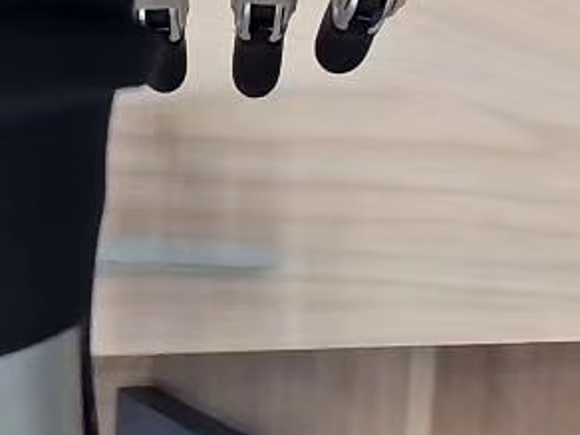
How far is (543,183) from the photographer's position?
0.343 m

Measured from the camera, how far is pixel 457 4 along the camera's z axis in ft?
1.039

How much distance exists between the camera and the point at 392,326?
285mm

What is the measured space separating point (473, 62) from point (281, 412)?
0.273 meters

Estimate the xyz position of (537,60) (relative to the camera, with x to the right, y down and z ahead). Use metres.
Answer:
(0.124, -0.081, 0.345)

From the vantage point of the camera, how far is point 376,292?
0.283 metres

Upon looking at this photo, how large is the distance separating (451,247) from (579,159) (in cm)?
10.1

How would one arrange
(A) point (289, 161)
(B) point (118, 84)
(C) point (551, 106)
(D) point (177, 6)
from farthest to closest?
(C) point (551, 106) > (A) point (289, 161) > (D) point (177, 6) > (B) point (118, 84)

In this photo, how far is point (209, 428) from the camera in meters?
0.479

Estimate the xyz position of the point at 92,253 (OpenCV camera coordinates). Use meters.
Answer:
(-0.024, 0.004, 0.071)

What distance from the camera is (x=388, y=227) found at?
0.289m

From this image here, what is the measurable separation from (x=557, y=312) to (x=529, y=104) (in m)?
0.109

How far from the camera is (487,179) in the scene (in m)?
0.323

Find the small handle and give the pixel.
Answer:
(189, 259)

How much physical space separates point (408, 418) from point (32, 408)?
0.323 metres

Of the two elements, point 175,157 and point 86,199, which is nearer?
point 86,199

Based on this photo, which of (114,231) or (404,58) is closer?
(114,231)

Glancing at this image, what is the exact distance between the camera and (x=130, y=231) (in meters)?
0.221
